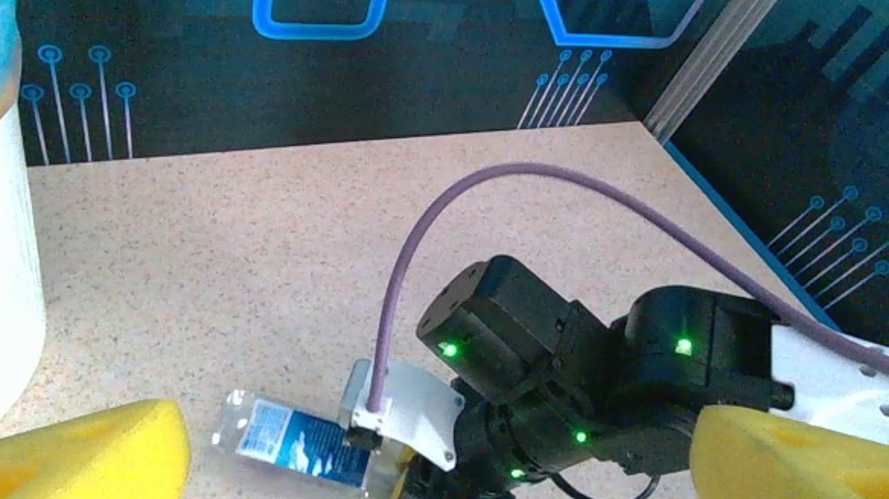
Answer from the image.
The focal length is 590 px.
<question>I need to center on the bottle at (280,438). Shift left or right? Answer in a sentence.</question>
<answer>Relative to my fingers, the bottle at (280,438) is on my left.</answer>
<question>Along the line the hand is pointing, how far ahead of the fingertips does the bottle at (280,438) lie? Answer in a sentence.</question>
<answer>Measured along the approach axis, the fingertips are short of the bottle at (280,438) by 228 millimetres.</answer>
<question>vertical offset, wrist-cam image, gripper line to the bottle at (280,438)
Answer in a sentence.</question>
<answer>In the wrist view, the vertical jog that puts the tool tip in line with the bottle at (280,438) is 252 millimetres down.</answer>
